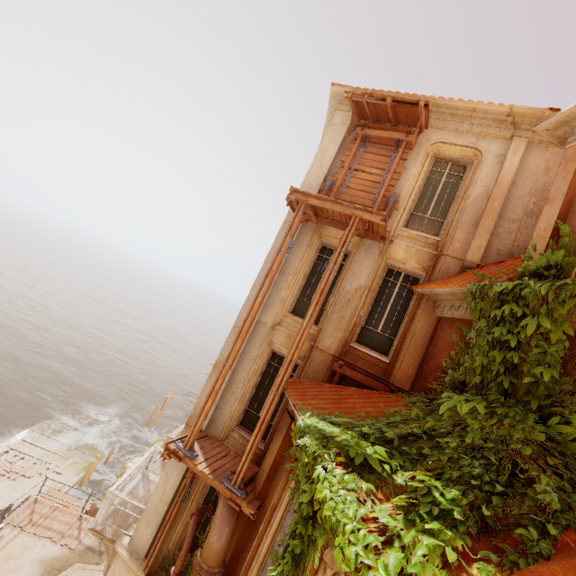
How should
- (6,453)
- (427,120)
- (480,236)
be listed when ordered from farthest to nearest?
(6,453) > (427,120) > (480,236)

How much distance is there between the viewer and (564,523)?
2.83 metres

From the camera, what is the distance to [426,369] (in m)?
7.26

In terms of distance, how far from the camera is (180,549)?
28.1ft

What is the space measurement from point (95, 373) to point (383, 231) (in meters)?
51.1

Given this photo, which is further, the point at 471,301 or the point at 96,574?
the point at 96,574

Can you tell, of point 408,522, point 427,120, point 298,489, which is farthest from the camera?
point 427,120

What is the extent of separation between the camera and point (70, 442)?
2722 centimetres

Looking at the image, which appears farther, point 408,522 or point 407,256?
point 407,256

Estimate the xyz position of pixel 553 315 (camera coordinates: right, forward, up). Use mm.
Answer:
(4145, 4504, -429)

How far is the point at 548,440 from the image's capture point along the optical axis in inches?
161

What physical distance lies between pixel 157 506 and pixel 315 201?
10088mm

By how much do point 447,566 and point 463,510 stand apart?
746 millimetres

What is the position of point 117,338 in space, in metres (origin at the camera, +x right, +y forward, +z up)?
(-38.31, 64.69, -11.42)

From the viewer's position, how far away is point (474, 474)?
3555 mm

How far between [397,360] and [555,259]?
4176 mm

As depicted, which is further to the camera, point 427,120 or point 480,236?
point 427,120

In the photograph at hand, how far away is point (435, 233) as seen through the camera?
8.70 metres

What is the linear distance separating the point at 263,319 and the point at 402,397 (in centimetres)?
452

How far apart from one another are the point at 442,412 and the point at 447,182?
23.7 ft

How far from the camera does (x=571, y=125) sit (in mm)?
5902

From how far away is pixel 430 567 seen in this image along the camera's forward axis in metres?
2.45

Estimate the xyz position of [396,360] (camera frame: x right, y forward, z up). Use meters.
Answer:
(2.96, 7.86, -1.98)
